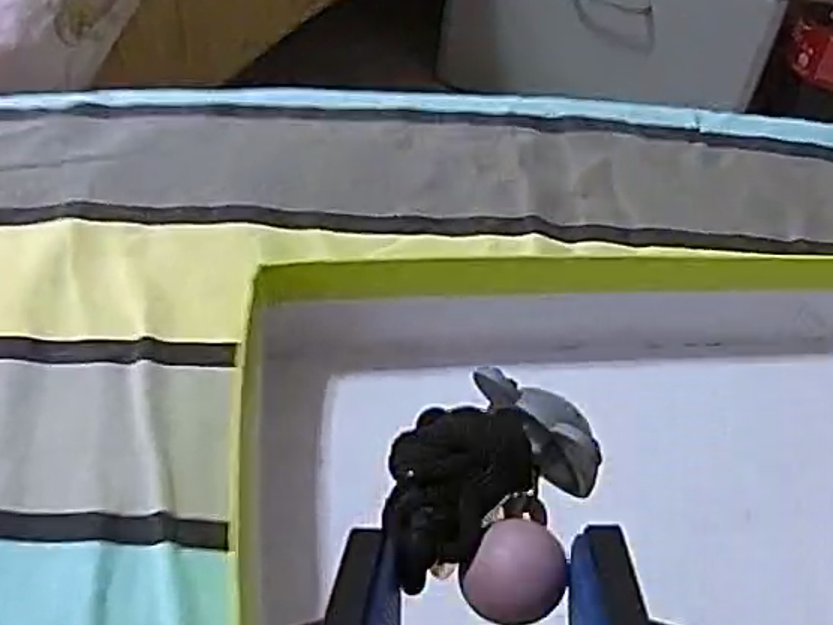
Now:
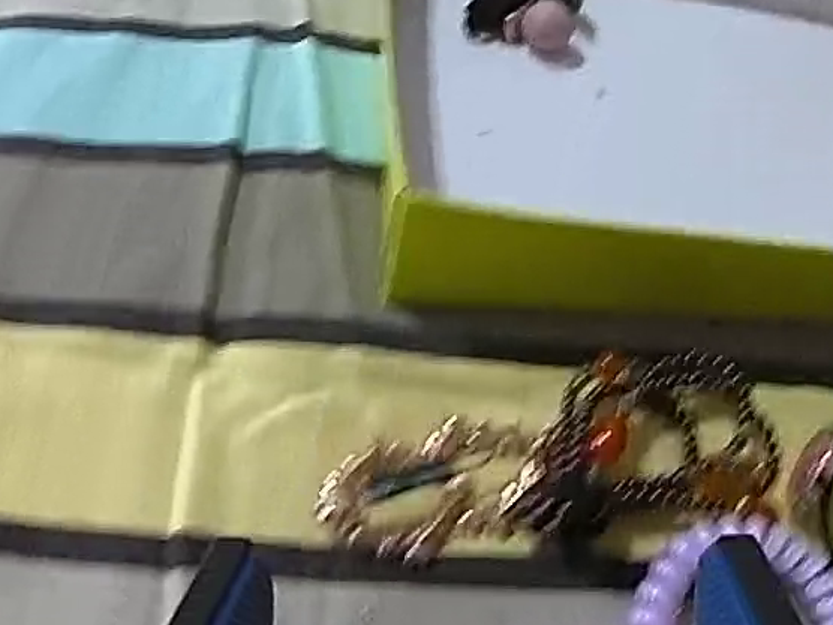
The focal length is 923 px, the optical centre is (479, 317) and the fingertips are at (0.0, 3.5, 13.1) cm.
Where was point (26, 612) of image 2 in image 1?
out of view
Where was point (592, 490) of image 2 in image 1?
out of view
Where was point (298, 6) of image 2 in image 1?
[154, 477]
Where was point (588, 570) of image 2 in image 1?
out of view
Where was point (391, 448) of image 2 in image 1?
out of view
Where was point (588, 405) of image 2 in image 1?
out of view
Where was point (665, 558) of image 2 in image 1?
out of view
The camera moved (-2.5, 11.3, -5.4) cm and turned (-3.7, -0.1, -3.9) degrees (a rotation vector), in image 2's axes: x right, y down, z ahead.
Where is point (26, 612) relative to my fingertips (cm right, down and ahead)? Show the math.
Same point in image 1: out of view, so can't triangulate
Depth ≈ 15.0 cm
Right of the camera ≈ -8.4 cm
Down from the camera ≈ 5.5 cm
From the fingertips = (right, down, depth) − fingertips = (-8.4, 5.5, 15.0) − (0.0, 3.5, 13.1) = (-8.4, 2.0, 1.9) cm
Between the fingers? no
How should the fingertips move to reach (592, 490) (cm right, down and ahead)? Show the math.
Same point in image 1: out of view, so can't triangulate
Depth ≈ 17.7 cm
Right of the camera = (x − centre x) × depth / focal length = (592 − 479) × 17.7 / 923 = 2.2 cm
Down from the camera = (y − centre y) × depth / focal length = (490 − 317) × 17.7 / 923 = 3.3 cm
From the fingertips = (right, down, depth) − fingertips = (2.2, 3.3, 17.7) − (0.0, 3.5, 13.1) = (2.2, -0.2, 4.6) cm
Between the fingers? no
